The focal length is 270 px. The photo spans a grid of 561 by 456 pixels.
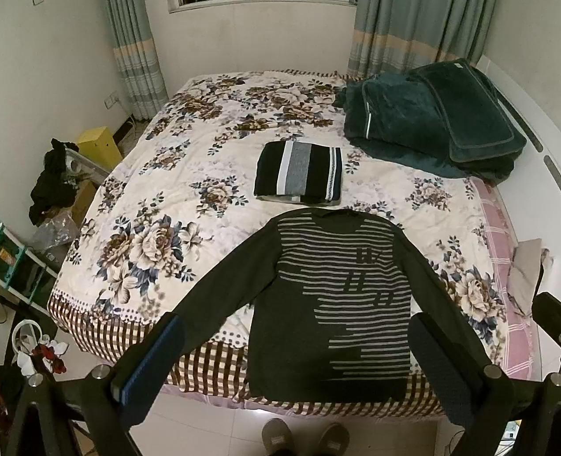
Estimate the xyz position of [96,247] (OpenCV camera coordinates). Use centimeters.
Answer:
(-63.2, 6.6, 77.7)

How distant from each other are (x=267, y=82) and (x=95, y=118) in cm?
133.8

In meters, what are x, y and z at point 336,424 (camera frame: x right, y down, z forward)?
(0.193, 0.711, 0.786)

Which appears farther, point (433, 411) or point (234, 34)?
point (234, 34)

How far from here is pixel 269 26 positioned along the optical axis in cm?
137.8

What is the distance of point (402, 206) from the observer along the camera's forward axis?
2.792 ft

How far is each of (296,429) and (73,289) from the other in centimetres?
91.3

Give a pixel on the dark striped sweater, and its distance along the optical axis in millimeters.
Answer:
(328, 301), 652 millimeters

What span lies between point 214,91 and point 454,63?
1281mm

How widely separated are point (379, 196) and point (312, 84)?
0.82 m

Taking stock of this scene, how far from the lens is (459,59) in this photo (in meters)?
0.99

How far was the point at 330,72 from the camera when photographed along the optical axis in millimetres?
1571

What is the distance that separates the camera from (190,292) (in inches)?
26.47

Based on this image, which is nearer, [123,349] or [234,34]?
[123,349]

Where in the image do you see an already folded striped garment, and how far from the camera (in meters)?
(300, 173), 0.819 meters

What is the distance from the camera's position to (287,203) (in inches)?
33.38

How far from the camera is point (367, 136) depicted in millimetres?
959

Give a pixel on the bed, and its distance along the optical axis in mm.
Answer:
[152,209], 853 mm

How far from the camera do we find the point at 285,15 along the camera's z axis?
1306 mm

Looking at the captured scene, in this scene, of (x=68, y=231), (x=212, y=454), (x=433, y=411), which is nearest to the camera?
(x=433, y=411)
